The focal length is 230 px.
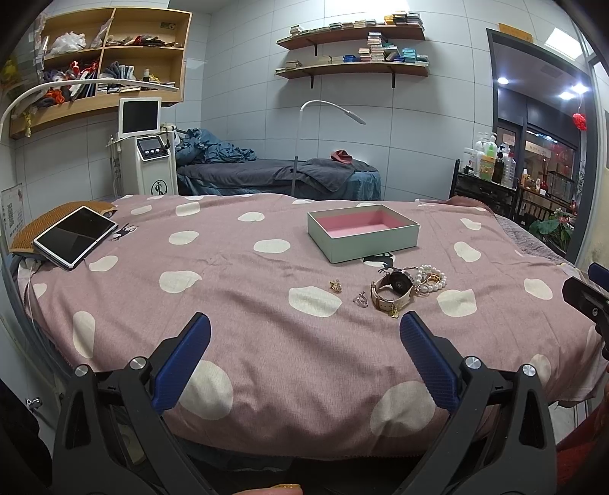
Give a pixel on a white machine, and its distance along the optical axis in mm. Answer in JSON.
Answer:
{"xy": [146, 152], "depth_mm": 1142}

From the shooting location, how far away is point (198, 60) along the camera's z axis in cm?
206.7

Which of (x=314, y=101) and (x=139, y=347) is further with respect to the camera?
(x=314, y=101)

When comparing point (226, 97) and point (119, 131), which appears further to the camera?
point (226, 97)

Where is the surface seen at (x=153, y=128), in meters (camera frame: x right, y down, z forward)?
(-1.077, -0.843, 1.270)

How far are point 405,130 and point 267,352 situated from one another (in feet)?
5.42

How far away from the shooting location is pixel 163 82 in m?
1.30

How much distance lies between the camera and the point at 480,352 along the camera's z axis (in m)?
0.18

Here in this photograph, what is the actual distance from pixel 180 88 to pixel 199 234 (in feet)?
5.50

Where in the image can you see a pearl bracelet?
(432, 278)

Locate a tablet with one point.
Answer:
(75, 235)

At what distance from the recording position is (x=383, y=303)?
28.2 cm

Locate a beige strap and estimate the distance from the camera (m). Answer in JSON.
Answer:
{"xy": [392, 291], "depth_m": 0.321}

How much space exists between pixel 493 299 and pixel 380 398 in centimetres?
23.5

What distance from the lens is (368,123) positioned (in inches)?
59.37

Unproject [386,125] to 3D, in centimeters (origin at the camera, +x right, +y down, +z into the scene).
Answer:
(58.9, -86.3, 143.9)

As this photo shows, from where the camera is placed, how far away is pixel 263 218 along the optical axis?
1.935 ft

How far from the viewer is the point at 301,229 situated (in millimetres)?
542

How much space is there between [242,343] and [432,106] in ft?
5.60

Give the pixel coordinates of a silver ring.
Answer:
[361, 299]

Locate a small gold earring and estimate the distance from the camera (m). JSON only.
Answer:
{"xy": [335, 286], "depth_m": 0.331}

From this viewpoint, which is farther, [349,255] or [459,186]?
[459,186]

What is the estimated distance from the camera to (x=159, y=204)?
0.66 m
